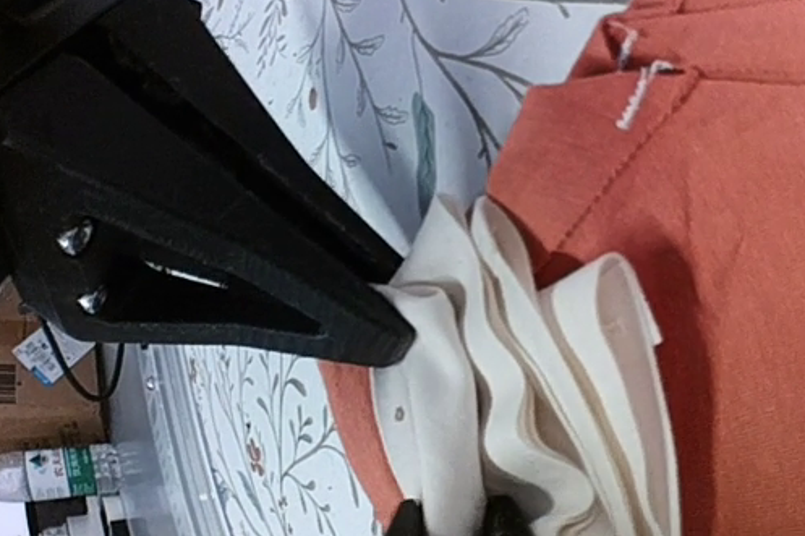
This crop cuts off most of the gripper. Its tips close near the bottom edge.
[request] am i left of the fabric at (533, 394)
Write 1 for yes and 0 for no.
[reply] 1
